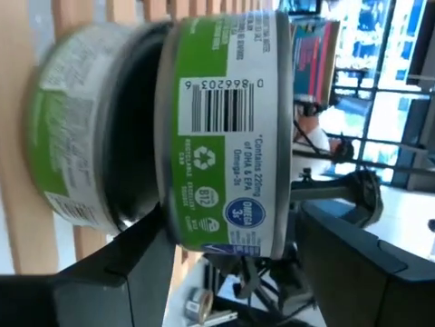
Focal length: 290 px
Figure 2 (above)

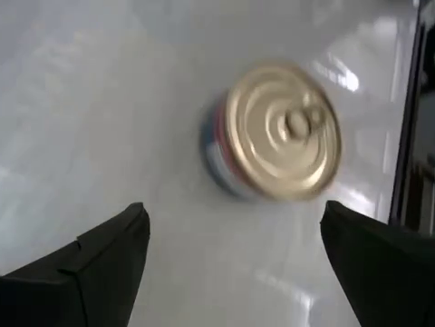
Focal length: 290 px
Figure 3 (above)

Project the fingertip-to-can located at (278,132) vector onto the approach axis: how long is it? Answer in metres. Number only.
0.07
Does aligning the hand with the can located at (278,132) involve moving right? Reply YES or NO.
YES
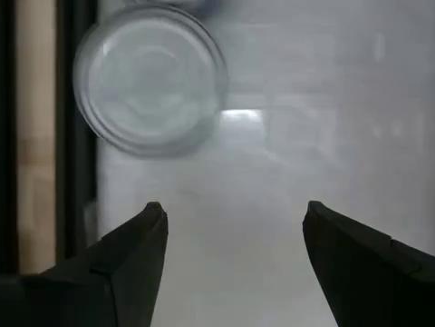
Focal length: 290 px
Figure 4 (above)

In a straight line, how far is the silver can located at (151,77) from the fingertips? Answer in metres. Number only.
0.12
